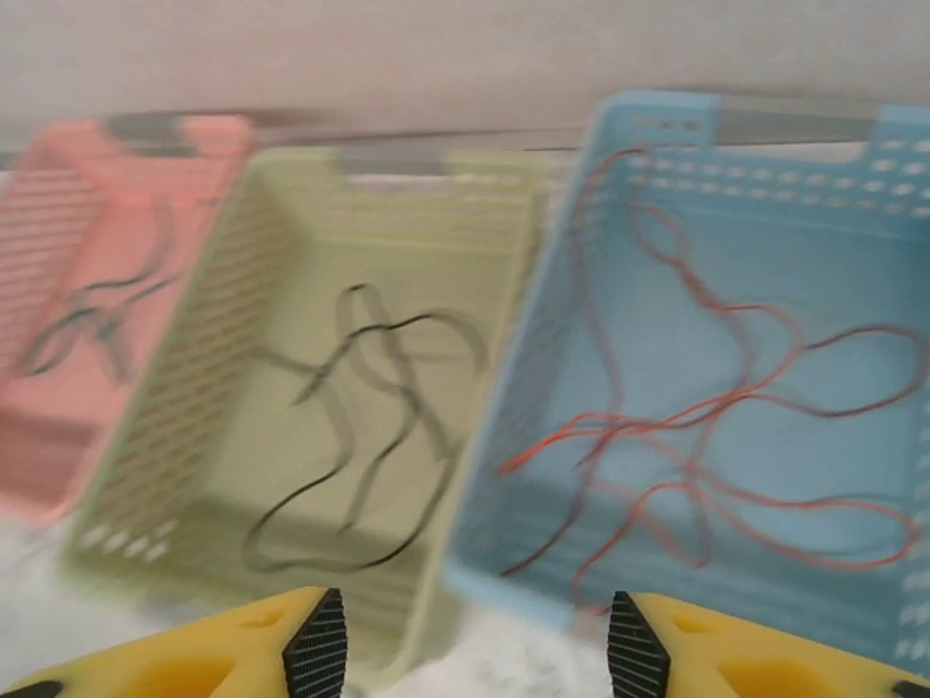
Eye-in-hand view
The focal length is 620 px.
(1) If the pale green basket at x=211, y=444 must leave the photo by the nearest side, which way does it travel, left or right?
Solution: Left
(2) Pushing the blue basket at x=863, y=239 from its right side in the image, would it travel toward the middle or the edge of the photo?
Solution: The middle
